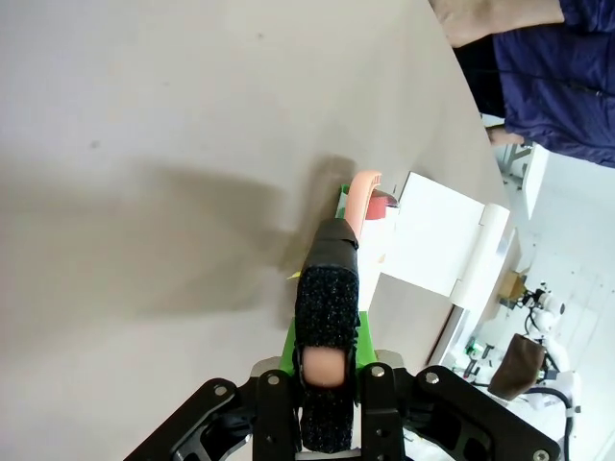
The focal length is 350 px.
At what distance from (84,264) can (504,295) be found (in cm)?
277.6

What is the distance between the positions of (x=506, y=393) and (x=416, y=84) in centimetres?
78.0

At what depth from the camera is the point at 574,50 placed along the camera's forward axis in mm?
358

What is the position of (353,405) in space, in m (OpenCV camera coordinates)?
(0.013, 0.055, 0.111)

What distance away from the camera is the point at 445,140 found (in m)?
0.36

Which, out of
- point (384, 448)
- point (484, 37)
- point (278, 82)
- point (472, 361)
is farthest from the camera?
point (472, 361)

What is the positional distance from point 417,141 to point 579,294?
13.607ft

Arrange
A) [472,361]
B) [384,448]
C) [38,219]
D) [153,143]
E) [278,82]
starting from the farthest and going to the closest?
[472,361], [278,82], [153,143], [38,219], [384,448]

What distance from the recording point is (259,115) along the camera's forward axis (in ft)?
0.56

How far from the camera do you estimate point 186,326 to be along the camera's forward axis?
18.6cm

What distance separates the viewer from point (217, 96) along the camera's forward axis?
0.15 m

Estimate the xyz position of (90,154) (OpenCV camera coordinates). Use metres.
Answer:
(-0.090, -0.038, 0.116)

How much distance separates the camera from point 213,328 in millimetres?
203

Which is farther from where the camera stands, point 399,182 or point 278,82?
point 399,182

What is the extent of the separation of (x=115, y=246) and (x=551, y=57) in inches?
23.77

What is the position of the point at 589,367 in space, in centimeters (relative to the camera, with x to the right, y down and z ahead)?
(311.7, 135.0, 290.3)

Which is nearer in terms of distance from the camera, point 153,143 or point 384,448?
point 384,448

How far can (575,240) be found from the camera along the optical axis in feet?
10.77

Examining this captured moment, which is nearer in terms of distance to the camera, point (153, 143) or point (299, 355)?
point (299, 355)

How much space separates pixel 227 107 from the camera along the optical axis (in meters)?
0.16

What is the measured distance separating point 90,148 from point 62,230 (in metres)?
0.04

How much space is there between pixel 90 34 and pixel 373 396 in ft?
0.53

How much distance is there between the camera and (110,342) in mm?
151
